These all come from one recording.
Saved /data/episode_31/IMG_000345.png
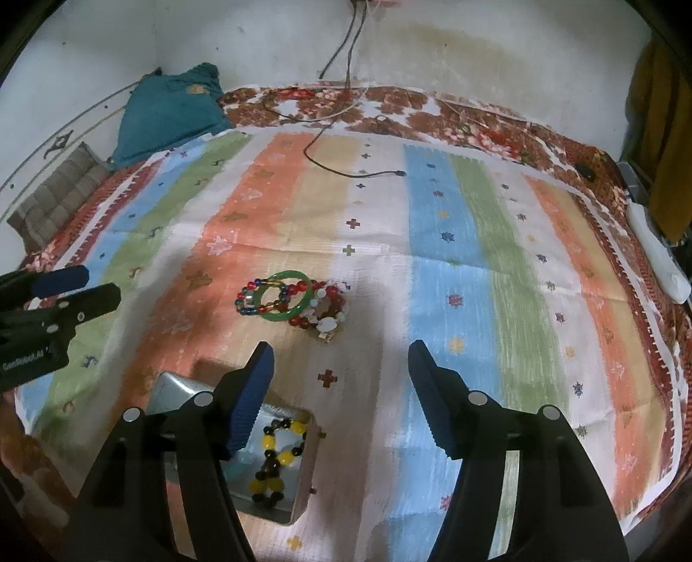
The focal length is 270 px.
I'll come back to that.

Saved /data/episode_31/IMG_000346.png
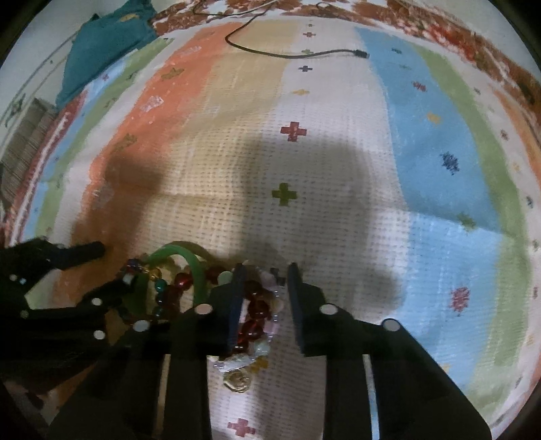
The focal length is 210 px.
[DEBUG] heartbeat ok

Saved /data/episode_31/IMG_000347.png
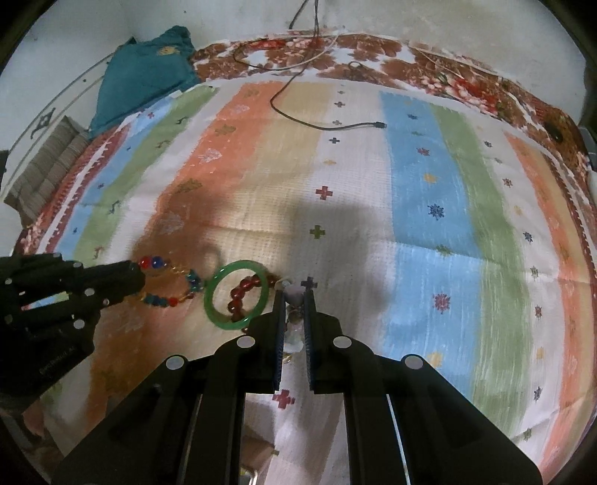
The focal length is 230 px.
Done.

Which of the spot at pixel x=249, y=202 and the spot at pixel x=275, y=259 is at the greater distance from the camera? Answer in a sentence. The spot at pixel x=249, y=202 is deeper.
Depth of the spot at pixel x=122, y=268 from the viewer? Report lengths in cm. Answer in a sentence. It's 12 cm away.
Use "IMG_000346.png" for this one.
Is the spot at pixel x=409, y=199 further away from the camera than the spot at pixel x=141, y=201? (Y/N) N
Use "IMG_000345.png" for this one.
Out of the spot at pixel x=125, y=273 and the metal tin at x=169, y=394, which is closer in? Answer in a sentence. The metal tin at x=169, y=394 is closer.
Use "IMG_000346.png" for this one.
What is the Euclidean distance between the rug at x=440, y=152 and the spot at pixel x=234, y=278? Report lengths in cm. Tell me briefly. Around 19 cm, point to point.
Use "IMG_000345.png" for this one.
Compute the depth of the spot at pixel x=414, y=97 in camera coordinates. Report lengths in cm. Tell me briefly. Looks like 70 cm.
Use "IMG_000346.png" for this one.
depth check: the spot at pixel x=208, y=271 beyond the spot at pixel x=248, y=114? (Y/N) N
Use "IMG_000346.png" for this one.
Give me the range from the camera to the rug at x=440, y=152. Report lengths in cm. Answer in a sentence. It's 13 cm away.
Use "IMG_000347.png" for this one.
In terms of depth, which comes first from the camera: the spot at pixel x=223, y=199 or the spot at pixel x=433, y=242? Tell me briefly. The spot at pixel x=433, y=242, by the look of it.
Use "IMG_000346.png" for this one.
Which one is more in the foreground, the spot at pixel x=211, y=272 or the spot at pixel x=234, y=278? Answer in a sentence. That would be the spot at pixel x=234, y=278.
